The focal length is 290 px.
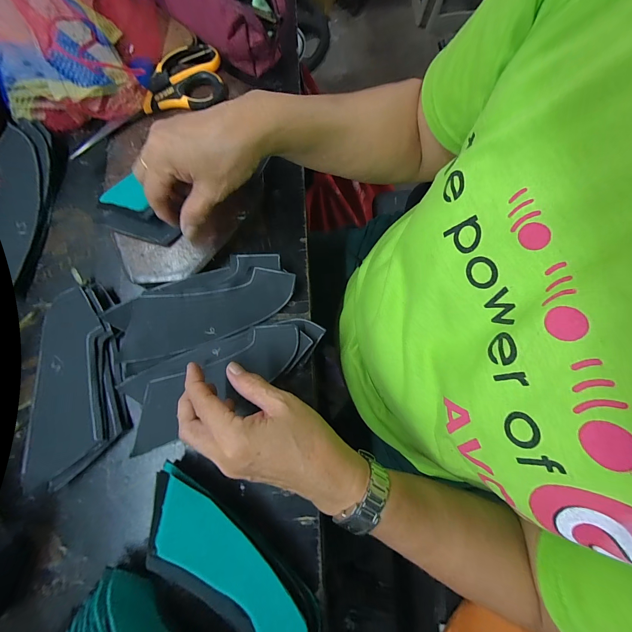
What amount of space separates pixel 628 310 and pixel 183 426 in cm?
27.6

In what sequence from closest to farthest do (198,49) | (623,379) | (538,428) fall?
(623,379)
(538,428)
(198,49)

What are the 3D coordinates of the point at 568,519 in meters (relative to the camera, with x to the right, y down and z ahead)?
(0.140, 0.112, 0.163)

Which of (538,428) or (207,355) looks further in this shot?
(207,355)

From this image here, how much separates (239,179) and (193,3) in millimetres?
273

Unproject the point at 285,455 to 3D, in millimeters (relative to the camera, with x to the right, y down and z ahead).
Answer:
(-21, 97, 205)

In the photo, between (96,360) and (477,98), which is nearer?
(477,98)

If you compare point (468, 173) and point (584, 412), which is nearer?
point (584, 412)

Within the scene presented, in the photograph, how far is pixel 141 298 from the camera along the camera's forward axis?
301 mm

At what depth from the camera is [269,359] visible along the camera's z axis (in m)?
0.307

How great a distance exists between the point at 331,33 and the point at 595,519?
5.656 feet

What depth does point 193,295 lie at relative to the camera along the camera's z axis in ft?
1.019

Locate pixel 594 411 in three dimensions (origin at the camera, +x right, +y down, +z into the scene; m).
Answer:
(0.135, 0.046, 0.143)

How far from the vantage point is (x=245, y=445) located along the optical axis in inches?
8.06

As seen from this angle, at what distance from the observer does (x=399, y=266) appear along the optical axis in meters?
0.248

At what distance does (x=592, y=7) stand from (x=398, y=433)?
1.103ft

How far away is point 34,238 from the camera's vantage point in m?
0.338

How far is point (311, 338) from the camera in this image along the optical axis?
12.25 inches

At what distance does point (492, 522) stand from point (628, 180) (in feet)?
0.851

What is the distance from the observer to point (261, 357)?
0.308 m

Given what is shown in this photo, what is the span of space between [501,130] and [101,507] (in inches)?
17.58

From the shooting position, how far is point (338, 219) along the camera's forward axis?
86.0 centimetres

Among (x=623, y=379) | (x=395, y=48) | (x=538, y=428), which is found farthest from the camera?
(x=395, y=48)
